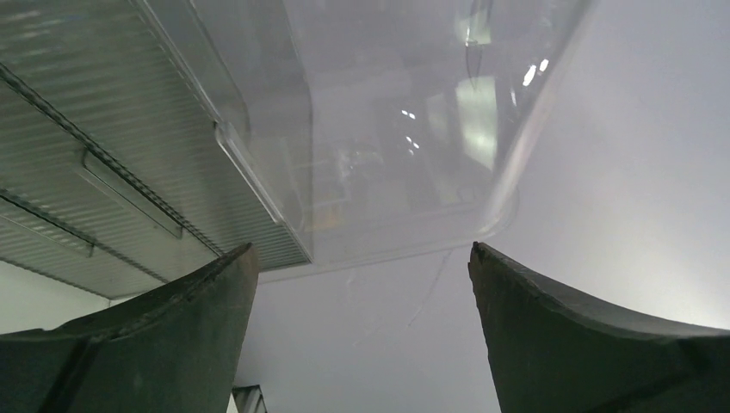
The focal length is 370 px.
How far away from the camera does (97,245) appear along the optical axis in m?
0.200

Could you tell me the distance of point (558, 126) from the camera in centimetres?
45.3

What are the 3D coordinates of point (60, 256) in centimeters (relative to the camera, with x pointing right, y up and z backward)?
(-17.2, -2.7, -20.6)

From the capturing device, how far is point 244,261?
0.132 m

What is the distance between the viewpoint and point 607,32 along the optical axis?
43.1cm

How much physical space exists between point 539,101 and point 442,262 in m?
0.233

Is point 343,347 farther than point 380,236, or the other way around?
point 343,347

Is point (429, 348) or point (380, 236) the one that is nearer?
point (380, 236)

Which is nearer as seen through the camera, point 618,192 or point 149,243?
point 149,243

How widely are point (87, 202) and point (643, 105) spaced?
1.841 feet

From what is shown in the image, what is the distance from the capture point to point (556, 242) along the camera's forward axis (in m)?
0.481

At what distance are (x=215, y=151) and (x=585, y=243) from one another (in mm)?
484

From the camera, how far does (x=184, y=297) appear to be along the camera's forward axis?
9.1 centimetres

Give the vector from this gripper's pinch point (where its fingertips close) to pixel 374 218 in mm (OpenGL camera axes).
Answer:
(12, 4, -325)

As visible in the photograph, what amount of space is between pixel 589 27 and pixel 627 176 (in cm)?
19.0

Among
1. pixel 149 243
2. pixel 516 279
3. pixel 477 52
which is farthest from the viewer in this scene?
pixel 477 52

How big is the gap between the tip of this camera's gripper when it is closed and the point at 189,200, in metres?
0.090

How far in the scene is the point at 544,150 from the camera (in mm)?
459

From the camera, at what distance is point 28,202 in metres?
0.160

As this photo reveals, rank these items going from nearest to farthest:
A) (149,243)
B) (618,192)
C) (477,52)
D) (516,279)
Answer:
1. (516,279)
2. (149,243)
3. (477,52)
4. (618,192)

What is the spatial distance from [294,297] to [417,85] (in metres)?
0.313

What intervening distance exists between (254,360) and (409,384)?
22.1 centimetres

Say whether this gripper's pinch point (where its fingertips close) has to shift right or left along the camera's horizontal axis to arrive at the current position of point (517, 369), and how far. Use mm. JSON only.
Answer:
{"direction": "right", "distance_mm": 43}

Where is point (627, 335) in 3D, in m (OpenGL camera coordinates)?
(0.042, -0.021, -0.060)

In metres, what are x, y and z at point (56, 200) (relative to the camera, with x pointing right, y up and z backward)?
(-0.137, 0.003, -0.162)

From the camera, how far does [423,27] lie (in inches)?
16.66

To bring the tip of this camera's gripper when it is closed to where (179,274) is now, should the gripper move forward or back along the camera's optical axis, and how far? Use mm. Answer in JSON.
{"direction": "forward", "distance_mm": 98}
